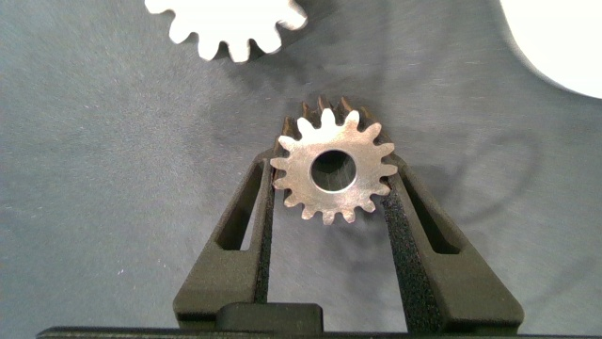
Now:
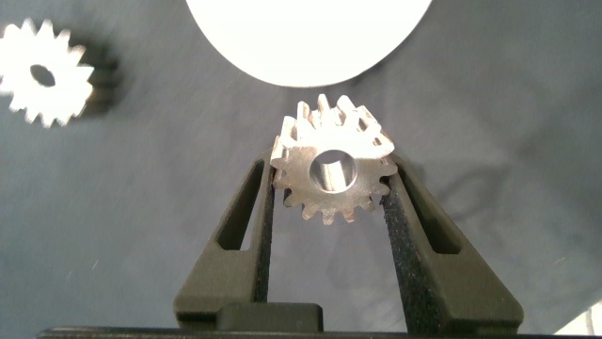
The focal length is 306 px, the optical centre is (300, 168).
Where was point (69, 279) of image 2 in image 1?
[118, 278]
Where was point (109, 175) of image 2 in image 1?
[229, 154]
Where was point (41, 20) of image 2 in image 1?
out of view
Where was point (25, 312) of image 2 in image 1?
[40, 306]
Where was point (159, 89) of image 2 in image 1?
[360, 46]
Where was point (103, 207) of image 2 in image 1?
[204, 196]
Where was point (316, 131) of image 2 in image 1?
moved
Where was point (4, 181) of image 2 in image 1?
[51, 124]
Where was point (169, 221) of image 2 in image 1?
[295, 234]
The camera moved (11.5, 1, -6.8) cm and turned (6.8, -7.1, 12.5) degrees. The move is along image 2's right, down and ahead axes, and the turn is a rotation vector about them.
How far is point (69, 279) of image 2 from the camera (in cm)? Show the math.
In image 1: (118, 278)
Lens distortion: small
With the camera's turn undone = (118, 278) rotated by (-6.8, 7.1, -12.5) degrees = (188, 346)
Parallax in x = 188 − 69 = 119 px
Pixels from centre = 188 − 300 = -112 px
Depth = (focal length × move right − pixels from centre × move ahead) ÷ parallax = (306 × 11.5 − (-112) × (-6.8)) ÷ 119 = (3519 − 761.6) ÷ 119 = 2757.4 ÷ 119 = 23.2 cm
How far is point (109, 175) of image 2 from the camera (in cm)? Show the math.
In image 1: (229, 154)
Lens distortion: small
With the camera's turn undone = (229, 154) rotated by (-6.8, 7.1, -12.5) degrees = (270, 201)
Parallax in x = 270 − 109 = 161 px
Pixels from centre = 270 − 300 = -30 px
Depth = (focal length × move right − pixels from centre × move ahead) ÷ parallax = (306 × 11.5 − (-30) × (-6.8)) ÷ 161 = (3519 − 204) ÷ 161 = 3315 ÷ 161 = 20.6 cm
